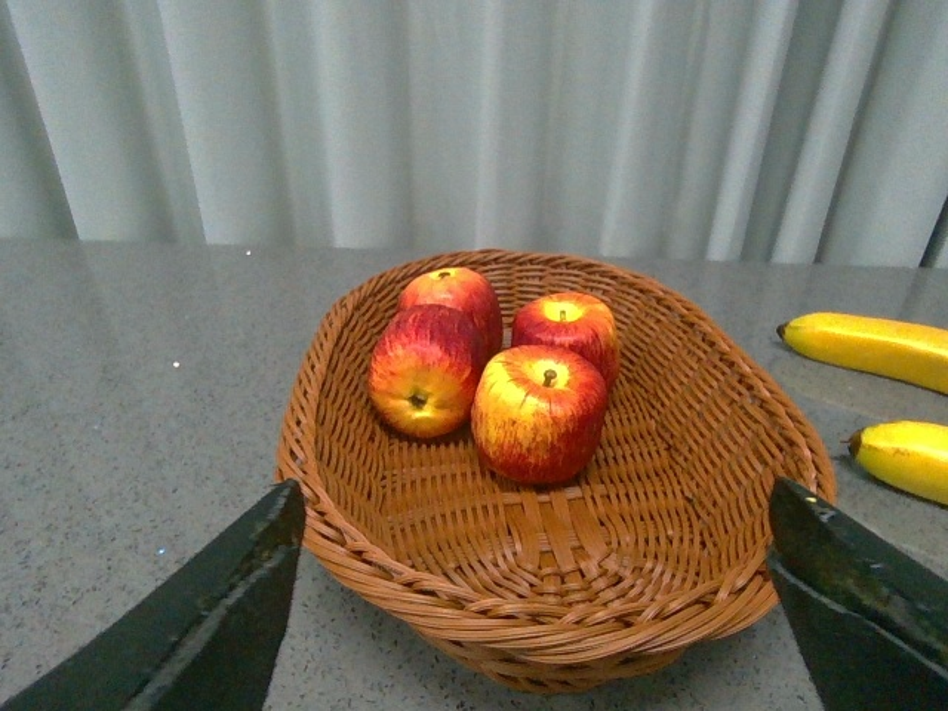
What 3D move, in the hand's own frame, puts the fingertips on the rough woven wicker basket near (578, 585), in mm? Use a full sentence.
=> The arm brings its fingertips to the rough woven wicker basket by translating the gripper 36 millimetres right, 140 millimetres down and 95 millimetres forward.
Hey, is the shorter banana near (904, 452) within 200 millimetres of your fingertips right now? Yes or no?
=> No.
Would you say the apple near (541, 399) is left or right of the gripper? Use a full sentence.
=> Relative to the end effector, the apple near (541, 399) falls on the right.
What's the approach-axis offset to the apple near (541, 399) from the fingertips, in mm? Use a full sentence.
=> Ignoring sideways offset, the apple near (541, 399) is ahead of the fingertips along the gripper's pointing direction by 156 millimetres.
